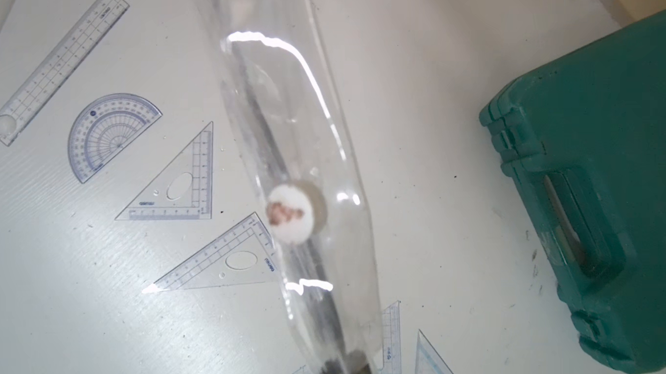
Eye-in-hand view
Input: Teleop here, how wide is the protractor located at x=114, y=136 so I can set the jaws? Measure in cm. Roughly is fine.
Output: around 5 cm
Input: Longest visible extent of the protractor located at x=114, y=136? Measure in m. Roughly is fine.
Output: around 0.08 m
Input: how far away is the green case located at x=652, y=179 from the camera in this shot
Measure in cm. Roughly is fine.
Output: around 26 cm
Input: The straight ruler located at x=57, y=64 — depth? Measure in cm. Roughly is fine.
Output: around 30 cm
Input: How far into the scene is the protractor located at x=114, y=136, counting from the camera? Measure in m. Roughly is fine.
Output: around 0.30 m
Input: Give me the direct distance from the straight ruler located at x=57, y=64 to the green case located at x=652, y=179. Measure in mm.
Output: around 525 mm
